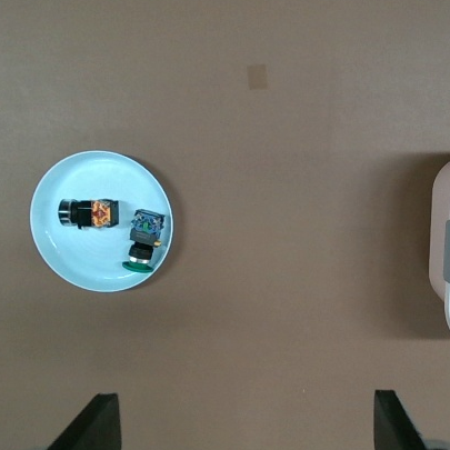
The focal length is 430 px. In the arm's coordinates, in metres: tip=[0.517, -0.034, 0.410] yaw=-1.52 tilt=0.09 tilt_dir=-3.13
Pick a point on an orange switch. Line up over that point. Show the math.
Orange switch: pixel (87, 213)
Going straight down, the gripper lands at: (270, 228)
Error right in the picture ≈ -0.229 m
Error up in the picture ≈ 0.029 m
Picture right, in the arm's axes = (cos(yaw), sin(yaw)) = (cos(-1.52), sin(-1.52)) = (0.051, -0.999)
Picture up, in the arm's axes = (-sin(yaw), cos(yaw)) = (0.999, 0.051)
Move = error right × picture right + error up × picture up = -0.229 × (0.051, -0.999) + 0.029 × (0.999, 0.051) = (0.017, 0.230) m
New position = tip + move = (0.517, -0.034) + (0.017, 0.230) = (0.534, 0.196) m
Distance to move = √(0.017² + 0.230²) = 0.231 m
Lined up before the move (within 0.02 m)? 0.231 ≥ 0.02, so no
